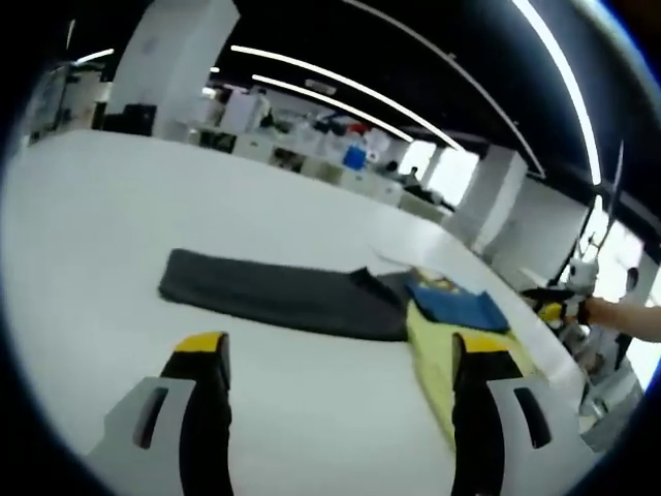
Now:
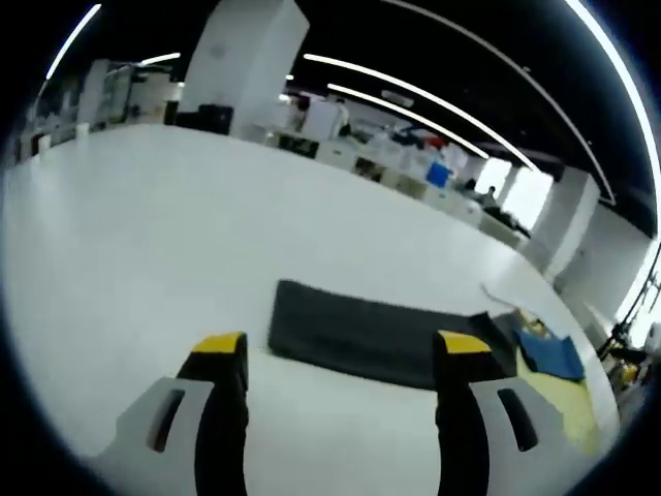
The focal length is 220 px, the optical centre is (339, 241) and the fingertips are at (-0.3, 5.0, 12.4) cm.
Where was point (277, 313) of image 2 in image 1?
[168, 272]
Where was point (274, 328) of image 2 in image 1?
[165, 282]
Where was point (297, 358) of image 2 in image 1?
[181, 301]
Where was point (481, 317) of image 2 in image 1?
[361, 273]
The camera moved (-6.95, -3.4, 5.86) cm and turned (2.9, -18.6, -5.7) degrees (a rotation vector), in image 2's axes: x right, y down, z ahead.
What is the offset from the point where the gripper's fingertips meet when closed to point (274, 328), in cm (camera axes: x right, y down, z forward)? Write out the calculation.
Same point in image 1: (165, 282)
Lens distortion: significant, but it mostly cancels in the depth
With the camera's turn undone = (165, 282) rotated by (-2.9, 18.6, 5.7) degrees = (256, 274)
Disparity in y = 274 - 328 = -54 px
Pixels from centre = 274 - 241 = 33 px
Depth = (focal length · move down - pixels from centre · move ahead) / disparity = (220 · (-3.4) - 33 · 5.86) / (-54) = (-748 - 193.38) / (-54) = -941.38 / (-54) = 17.4 cm
Right of the camera ≈ -5.7 cm
Down from the camera ≈ 7.6 cm
From the fingertips = (right, down, depth) - fingertips = (-5.7, 7.6, 17.4) - (-0.3, 5.0, 12.4) = (-5.4, 2.6, 5.0) cm
Would the fingertips close on that exact spot? no
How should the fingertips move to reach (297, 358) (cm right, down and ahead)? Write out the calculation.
Same point in image 1: (181, 301)
Lens distortion: significant, but it mostly cancels in the depth
With the camera's turn undone = (181, 301) rotated by (-2.9, 18.6, 5.7) degrees = (265, 292)
Disparity in y = 292 - 358 = -66 px
Pixels from centre = 292 - 241 = 51 px
Depth = (focal length · move down - pixels from centre · move ahead) / disparity = (220 · (-3.4) - 51 · 5.86) / (-66) = (-748 - 298.86) / (-66) = -1046.86 / (-66) = 15.9 cm
Right of the camera ≈ -3.4 cm
Down from the camera ≈ 9.5 cm
From the fingertips = (right, down, depth) - fingertips = (-3.4, 9.5, 15.9) - (-0.3, 5.0, 12.4) = (-3.1, 4.5, 3.5) cm
Would the fingertips close on that exact spot? no
